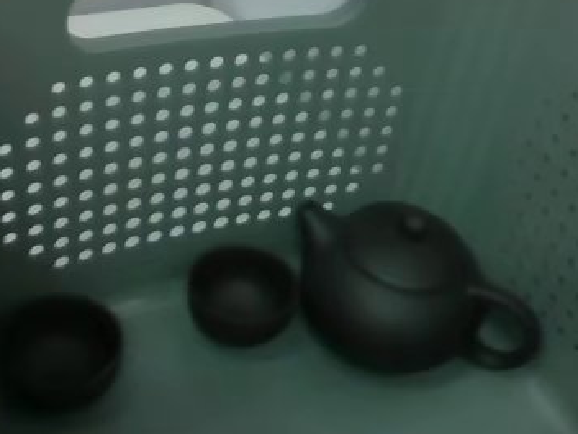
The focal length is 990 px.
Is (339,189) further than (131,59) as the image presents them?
Yes

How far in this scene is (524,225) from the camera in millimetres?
418

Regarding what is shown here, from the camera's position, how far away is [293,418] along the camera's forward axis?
1.324 ft

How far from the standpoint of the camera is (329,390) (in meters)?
0.413

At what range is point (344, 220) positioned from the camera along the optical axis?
17.18 inches

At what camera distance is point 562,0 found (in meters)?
0.365

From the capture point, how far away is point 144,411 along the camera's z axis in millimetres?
396

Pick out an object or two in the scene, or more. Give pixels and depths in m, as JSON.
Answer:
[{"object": "dark teapot", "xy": [405, 287], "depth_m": 0.413}]

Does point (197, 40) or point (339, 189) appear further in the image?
point (339, 189)

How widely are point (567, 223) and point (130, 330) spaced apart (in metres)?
0.188

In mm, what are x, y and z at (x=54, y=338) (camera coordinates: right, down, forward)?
(-95, 49, 405)

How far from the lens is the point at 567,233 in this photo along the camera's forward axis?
396mm

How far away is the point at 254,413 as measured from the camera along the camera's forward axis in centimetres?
40.2

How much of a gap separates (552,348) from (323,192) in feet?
0.395

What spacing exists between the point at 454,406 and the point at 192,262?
0.129 meters

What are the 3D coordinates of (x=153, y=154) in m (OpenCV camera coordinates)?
(-0.053, -0.024, 0.385)

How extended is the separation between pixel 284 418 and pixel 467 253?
10.8 cm
